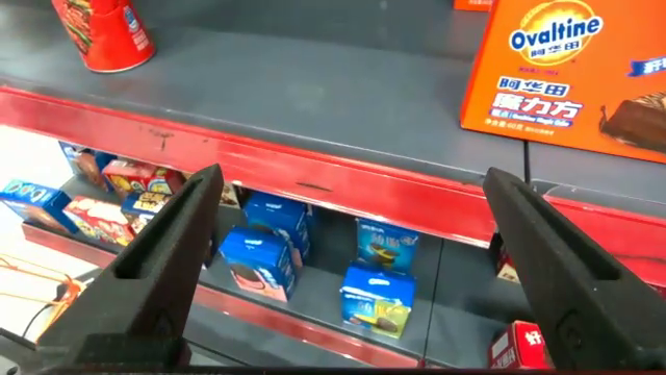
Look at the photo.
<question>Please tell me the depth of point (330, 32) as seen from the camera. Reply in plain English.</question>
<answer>Depth: 34.8 centimeters.</answer>
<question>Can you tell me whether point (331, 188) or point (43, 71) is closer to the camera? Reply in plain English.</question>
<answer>I'd say point (331, 188).</answer>
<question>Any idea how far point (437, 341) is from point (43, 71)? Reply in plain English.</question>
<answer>Straight line: 59.7 centimeters.</answer>
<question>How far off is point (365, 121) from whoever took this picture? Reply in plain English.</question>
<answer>About 25.8 centimeters from the camera.</answer>
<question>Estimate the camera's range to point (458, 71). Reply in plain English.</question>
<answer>Around 29.2 centimeters.</answer>
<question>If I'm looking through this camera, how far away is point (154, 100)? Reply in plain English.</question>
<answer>Looks like 29.0 centimeters.</answer>
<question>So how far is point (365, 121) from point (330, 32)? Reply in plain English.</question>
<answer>About 14.2 centimeters.</answer>
